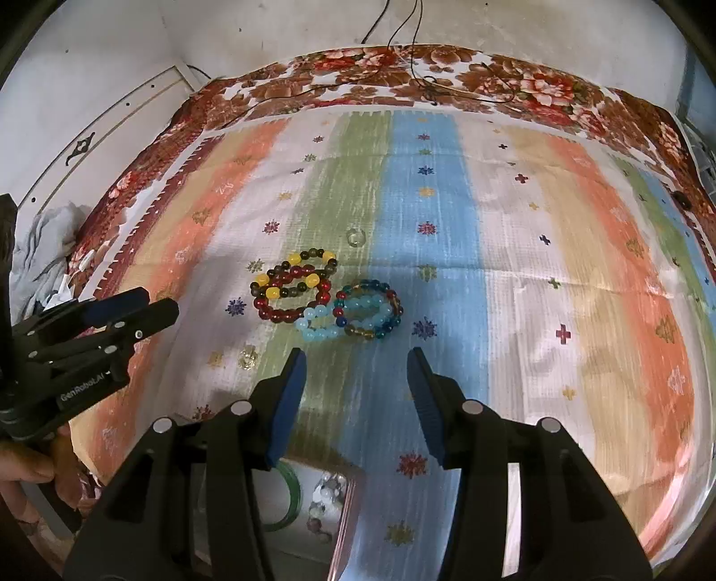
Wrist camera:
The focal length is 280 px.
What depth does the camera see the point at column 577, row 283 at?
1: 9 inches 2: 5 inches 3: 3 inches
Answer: 1
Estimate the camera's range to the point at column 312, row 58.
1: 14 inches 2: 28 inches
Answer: 2
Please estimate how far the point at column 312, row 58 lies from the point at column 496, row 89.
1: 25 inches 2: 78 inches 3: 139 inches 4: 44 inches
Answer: 1
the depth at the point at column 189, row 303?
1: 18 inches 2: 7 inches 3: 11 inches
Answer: 3
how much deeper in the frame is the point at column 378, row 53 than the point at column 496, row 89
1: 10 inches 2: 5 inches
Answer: 2
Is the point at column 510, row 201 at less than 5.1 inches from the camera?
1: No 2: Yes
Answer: 1
